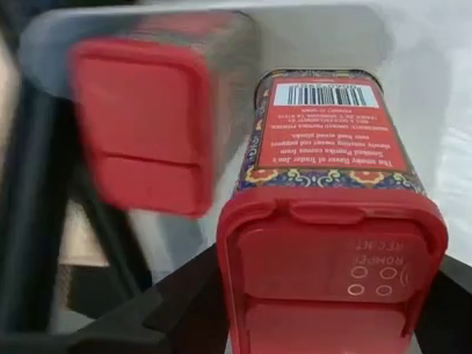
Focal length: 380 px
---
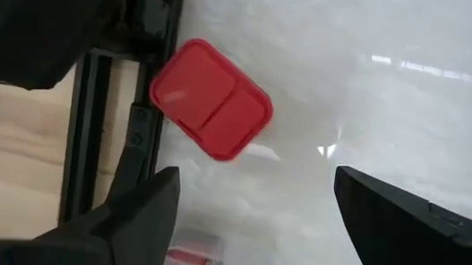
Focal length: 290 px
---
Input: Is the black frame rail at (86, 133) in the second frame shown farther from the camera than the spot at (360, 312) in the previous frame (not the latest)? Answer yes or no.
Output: Yes
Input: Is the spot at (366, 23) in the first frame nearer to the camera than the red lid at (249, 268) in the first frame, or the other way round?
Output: The red lid at (249, 268) in the first frame
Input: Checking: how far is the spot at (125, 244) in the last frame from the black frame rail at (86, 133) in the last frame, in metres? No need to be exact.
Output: Approx. 0.21 m
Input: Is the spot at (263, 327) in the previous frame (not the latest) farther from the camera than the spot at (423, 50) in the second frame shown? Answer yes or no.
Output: No
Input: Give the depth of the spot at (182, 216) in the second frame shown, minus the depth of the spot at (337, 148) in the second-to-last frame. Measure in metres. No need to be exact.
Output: 0.19 m
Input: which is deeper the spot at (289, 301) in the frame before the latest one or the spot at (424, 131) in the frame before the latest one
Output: The spot at (424, 131) in the frame before the latest one
